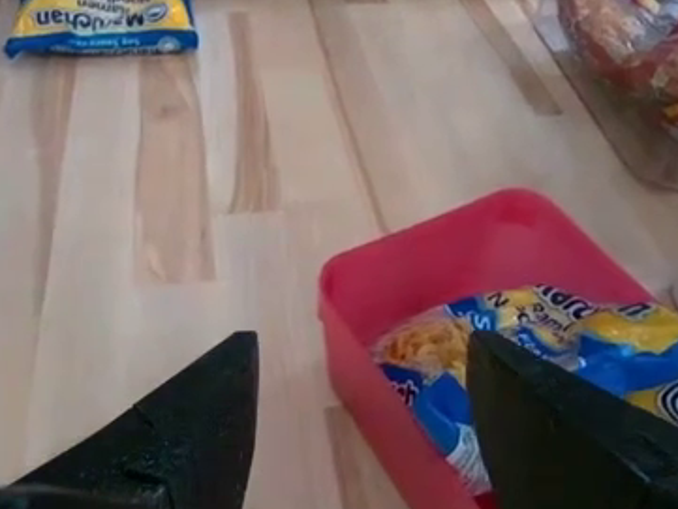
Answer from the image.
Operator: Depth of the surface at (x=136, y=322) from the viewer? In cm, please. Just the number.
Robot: 30.1
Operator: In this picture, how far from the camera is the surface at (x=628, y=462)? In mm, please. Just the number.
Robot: 62
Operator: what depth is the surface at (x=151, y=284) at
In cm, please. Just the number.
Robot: 31.7
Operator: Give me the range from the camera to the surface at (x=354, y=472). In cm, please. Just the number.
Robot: 26.4
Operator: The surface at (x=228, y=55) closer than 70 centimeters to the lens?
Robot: yes
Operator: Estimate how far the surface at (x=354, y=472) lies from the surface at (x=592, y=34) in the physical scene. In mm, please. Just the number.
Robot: 372
